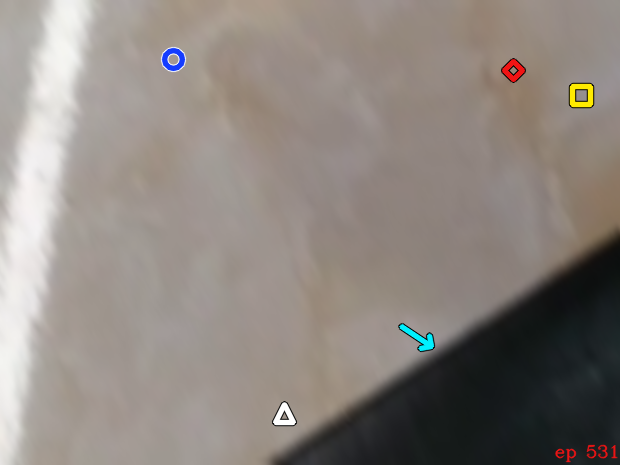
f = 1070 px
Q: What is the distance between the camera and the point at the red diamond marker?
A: About 0.214 m
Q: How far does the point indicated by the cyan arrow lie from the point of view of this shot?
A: About 0.200 m
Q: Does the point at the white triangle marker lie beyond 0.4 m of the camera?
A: No
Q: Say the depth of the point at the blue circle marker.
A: About 0.221 m
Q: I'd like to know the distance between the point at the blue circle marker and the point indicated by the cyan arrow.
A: About 0.079 m
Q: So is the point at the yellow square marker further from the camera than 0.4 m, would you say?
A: No
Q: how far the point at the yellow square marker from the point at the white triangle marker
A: About 0.086 m
